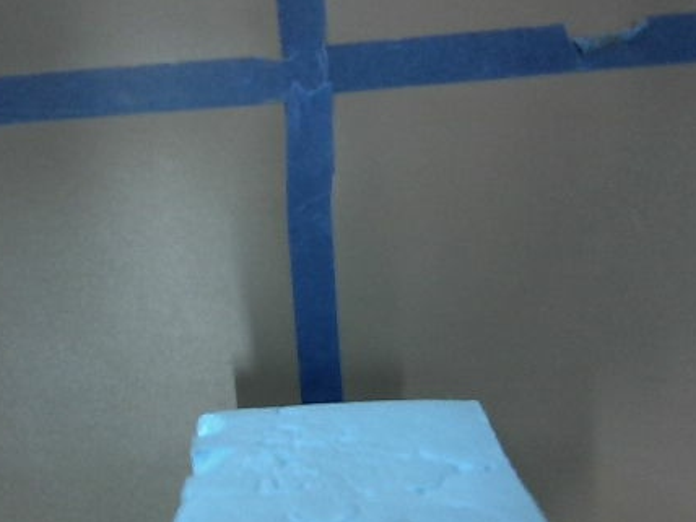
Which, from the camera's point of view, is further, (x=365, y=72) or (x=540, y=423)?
(x=540, y=423)

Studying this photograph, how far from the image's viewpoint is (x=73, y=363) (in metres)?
0.176

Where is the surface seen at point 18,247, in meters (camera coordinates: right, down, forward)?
(-0.075, -0.003, 0.169)

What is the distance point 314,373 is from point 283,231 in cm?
3.5

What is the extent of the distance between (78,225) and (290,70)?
0.059m

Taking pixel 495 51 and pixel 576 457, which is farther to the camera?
pixel 576 457

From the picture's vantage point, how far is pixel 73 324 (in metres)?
0.174

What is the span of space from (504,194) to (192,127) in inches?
2.75

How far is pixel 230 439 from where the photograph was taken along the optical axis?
5.75 inches

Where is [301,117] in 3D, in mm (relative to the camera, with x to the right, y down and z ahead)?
(-10, -31, 164)

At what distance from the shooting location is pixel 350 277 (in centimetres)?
17.3

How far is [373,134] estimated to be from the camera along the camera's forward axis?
16.6 cm

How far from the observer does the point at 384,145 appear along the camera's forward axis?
166 millimetres

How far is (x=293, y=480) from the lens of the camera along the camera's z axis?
0.436ft

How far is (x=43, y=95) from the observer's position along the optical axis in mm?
161

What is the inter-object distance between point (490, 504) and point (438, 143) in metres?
0.077

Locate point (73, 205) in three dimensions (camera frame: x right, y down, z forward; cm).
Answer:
(-6.2, -1.3, 16.7)

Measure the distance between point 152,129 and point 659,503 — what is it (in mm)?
151

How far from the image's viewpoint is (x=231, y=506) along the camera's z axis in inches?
4.88

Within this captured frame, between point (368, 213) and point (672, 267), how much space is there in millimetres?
69
